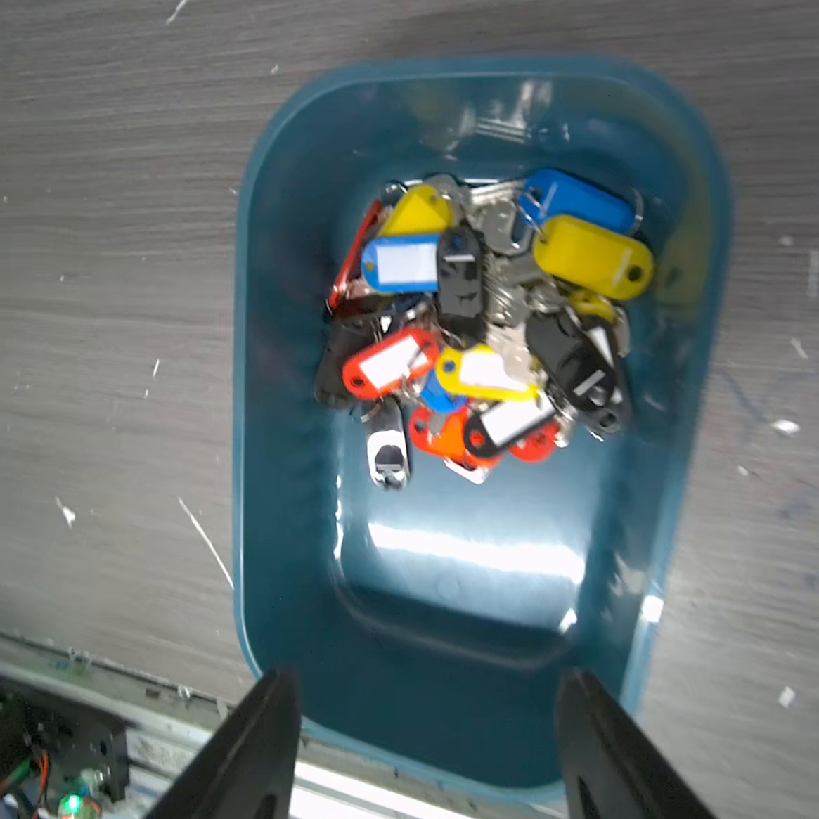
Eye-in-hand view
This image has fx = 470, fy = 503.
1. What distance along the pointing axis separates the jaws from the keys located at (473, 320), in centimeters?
13.5 cm
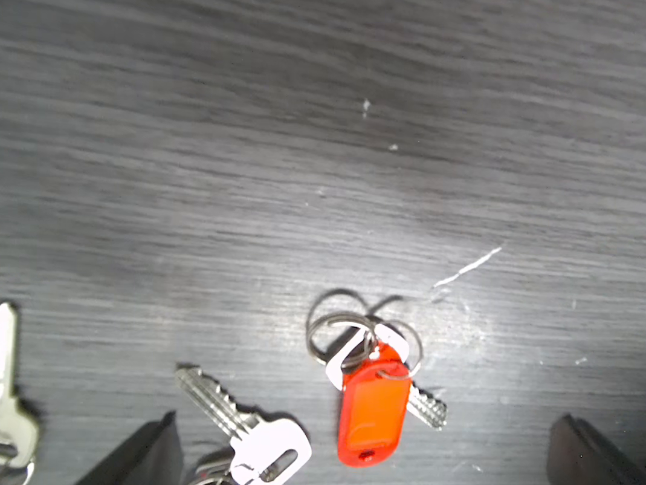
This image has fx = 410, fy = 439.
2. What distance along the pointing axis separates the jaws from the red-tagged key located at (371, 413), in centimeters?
2.8 cm
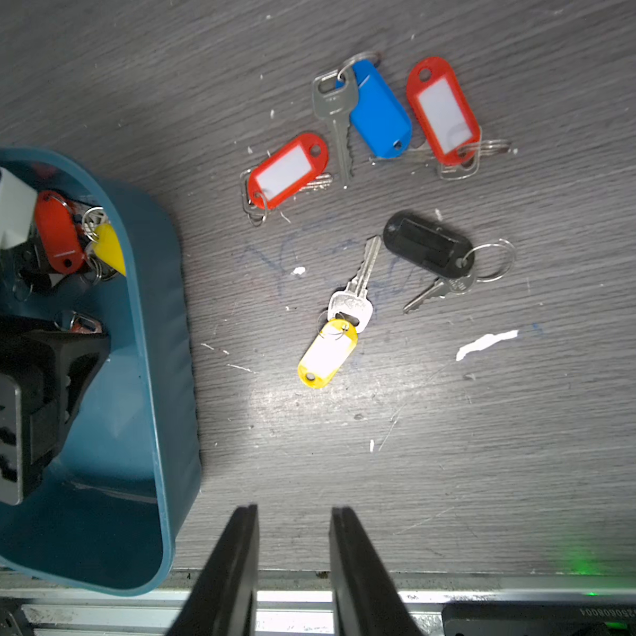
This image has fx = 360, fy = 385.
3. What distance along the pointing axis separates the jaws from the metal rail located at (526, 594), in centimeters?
7.1 cm
